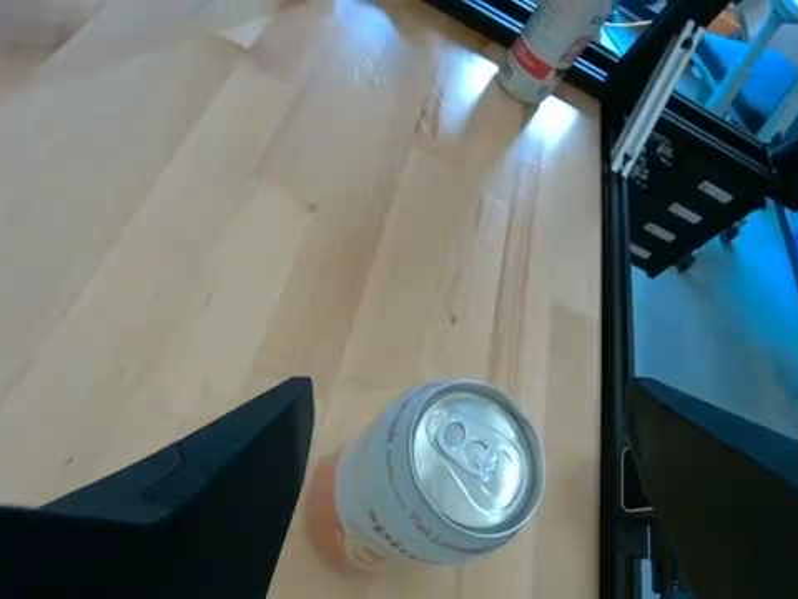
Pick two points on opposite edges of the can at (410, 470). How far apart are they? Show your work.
Actual size ~ 5.8 cm
Endpoints: (372, 423), (479, 554)
Apparent size = sqrt((479 - 372)**2 + (554 - 423)**2) = 169 px
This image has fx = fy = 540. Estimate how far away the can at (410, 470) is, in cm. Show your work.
Depth = focal length * actual size / apparent size = 540 * 5.8 / 169 = 18.5 cm
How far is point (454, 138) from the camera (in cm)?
45.8
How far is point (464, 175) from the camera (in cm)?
44.1
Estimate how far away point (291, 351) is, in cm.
30.9
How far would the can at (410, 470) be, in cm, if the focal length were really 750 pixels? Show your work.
Depth = focal length * actual size / apparent size = 750 * 5.8 / 169 = 25.7 cm
